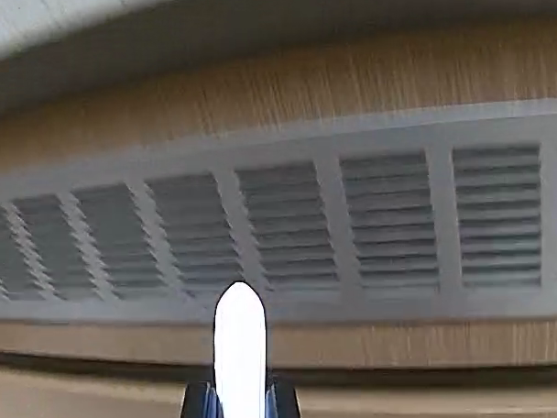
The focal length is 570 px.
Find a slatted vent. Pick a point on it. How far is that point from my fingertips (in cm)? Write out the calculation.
Where the fingertips would meet: pixel (244, 410), depth ~ 12.9 cm
Slatted vent: pixel (388, 189), depth ~ 18.4 cm
Forward = object depth - fingertip depth = 18.4 - 12.9 = 5.5 cm
Right of the fingertips ~ 4.9 cm
Down from the fingertips ~ -5.8 cm
Straight-line distance = sqrt(forward**2 + right**2 + down**2) = sqrt(5.5**2 + 4.9**2 + (-5.8)**2) = 9.4 cm
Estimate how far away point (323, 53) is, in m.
0.169
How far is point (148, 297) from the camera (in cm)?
24.8
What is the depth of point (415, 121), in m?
0.170
